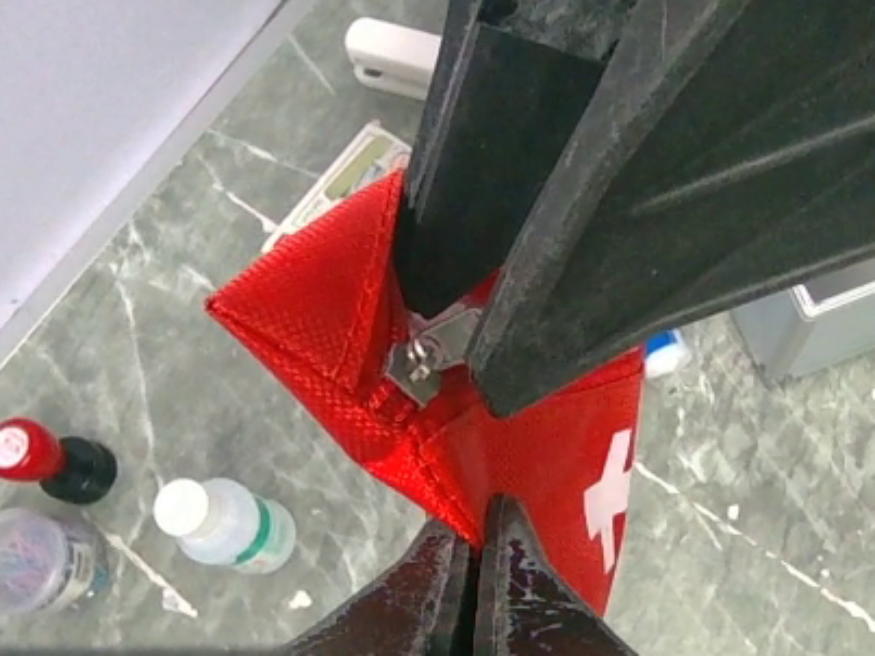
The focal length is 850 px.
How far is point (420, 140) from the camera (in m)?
0.14
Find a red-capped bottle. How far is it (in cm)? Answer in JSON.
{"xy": [74, 468], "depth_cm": 51.4}
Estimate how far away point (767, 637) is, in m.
0.47
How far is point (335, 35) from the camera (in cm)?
61.4
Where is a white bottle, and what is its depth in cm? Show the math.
Position in the image: (224, 526)
Endpoints: (216, 563), (234, 483)
Apparent span = √((234 - 216)² + (563 - 483)²) = 82 px
True span ≈ 4.4 cm
Distance = focal length × true span / apparent span = 850 × 4.4 / 82 = 45.6 cm
